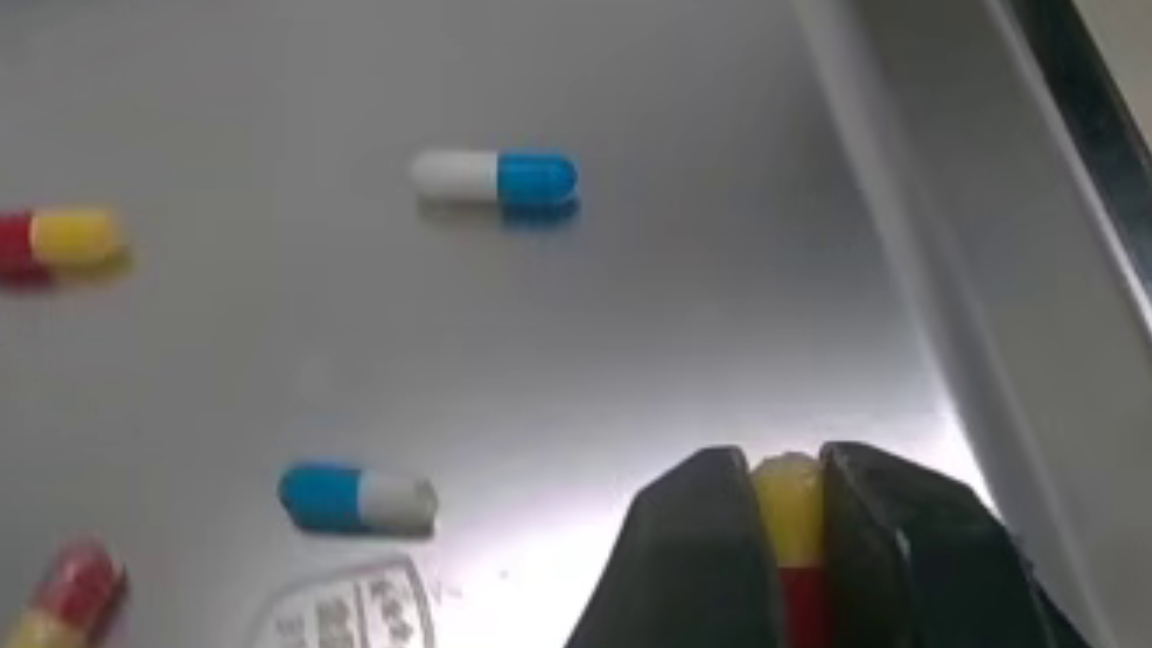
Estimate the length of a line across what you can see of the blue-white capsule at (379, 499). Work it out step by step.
Real size ≈ 1.9 cm
Endpoints: (281, 495), (435, 502)
Size in the image = √((435 − 281)² + (502 − 495)²) = 154 px
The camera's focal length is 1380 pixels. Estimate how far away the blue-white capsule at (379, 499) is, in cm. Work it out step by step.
Distance = focal length × real size / size in the image = 1380 × 1.9 / 154 = 17.0 cm
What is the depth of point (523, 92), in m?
0.208
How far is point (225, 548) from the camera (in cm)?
17.3
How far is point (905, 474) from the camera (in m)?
0.092
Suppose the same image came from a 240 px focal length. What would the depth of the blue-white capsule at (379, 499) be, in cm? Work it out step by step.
Distance = focal length × real size / size in the image = 240 × 1.9 / 154 = 3.0 cm
